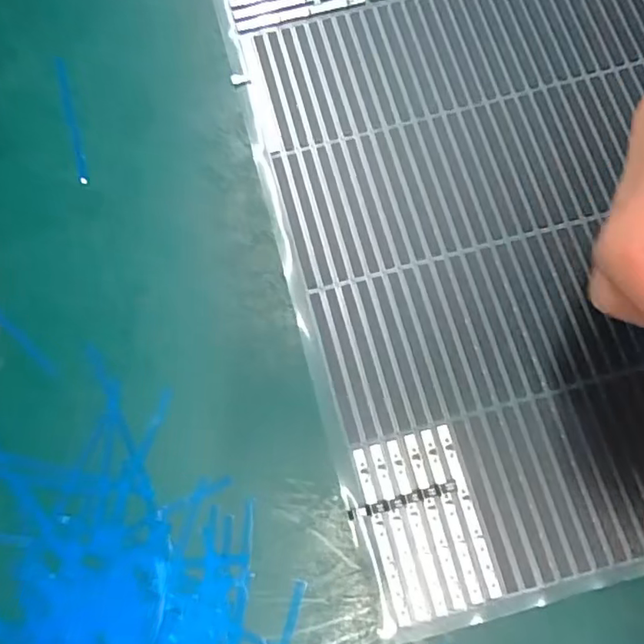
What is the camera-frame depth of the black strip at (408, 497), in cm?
19.2
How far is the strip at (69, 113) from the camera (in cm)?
23.5
